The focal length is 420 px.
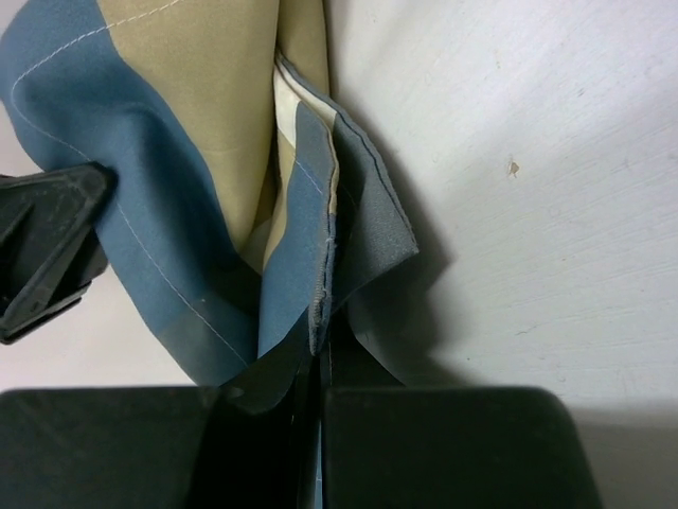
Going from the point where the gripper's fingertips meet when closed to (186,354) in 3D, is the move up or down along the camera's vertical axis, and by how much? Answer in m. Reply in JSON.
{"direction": "down", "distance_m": 0.022}

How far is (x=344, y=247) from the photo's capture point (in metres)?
0.123

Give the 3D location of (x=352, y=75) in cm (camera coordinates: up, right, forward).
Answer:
(6.2, 0.4, 14.3)

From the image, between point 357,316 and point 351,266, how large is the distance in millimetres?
40

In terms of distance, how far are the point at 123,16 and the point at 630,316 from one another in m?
0.159

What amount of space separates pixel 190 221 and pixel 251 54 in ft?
0.248

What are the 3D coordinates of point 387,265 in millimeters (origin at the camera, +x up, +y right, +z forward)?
(-2, 12, 107)

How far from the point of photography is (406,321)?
122mm

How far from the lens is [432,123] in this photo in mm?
103

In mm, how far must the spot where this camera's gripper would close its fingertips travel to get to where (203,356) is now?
64

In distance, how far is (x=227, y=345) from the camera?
0.582 feet

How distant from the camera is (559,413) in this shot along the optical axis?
0.109 feet

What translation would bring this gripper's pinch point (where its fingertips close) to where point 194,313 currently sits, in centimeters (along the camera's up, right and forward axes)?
(-0.4, -5.6, 2.6)

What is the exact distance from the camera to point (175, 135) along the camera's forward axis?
0.554 ft

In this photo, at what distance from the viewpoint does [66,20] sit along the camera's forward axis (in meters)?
0.139

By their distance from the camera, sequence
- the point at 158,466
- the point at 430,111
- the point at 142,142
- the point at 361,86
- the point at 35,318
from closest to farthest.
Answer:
the point at 158,466 → the point at 430,111 → the point at 361,86 → the point at 142,142 → the point at 35,318

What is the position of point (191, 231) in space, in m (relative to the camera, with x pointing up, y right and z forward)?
(0.011, -0.065, 0.181)

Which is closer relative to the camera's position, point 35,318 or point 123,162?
point 123,162

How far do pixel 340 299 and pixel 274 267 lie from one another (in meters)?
0.056

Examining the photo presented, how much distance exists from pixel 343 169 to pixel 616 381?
0.303 ft

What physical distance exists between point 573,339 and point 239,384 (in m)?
0.059

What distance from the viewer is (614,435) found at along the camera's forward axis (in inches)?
2.53

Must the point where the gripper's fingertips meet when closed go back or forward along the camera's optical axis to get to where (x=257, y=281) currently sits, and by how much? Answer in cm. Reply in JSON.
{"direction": "forward", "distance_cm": 5.0}

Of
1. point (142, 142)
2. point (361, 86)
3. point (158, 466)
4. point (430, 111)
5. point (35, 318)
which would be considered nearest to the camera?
point (158, 466)

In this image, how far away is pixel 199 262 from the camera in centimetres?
18.1

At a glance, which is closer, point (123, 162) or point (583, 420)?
point (583, 420)

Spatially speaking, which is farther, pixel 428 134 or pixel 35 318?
pixel 35 318
